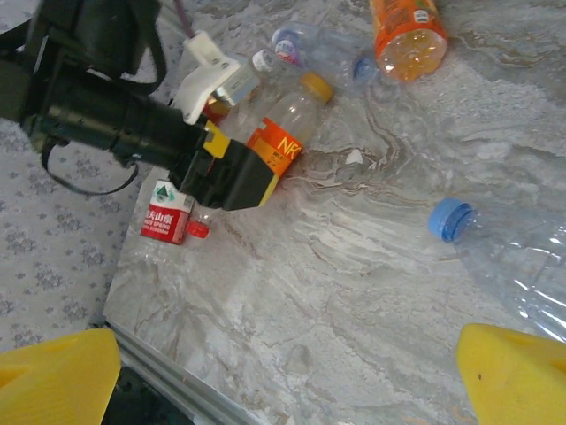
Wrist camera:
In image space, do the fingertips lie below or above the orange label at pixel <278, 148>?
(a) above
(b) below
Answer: b
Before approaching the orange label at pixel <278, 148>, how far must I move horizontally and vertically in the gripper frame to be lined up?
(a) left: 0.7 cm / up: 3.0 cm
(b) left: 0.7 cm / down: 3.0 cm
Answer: b
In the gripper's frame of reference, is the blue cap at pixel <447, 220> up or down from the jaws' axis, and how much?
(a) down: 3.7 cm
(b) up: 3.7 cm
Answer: a
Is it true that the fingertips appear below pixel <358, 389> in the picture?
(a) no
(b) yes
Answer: a
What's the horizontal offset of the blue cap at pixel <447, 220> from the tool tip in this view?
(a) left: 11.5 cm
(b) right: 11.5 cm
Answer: b
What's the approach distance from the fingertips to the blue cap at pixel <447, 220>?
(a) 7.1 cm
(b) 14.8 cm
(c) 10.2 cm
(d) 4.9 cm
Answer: b
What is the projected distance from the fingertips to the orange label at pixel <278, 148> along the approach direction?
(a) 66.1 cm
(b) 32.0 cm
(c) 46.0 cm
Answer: b
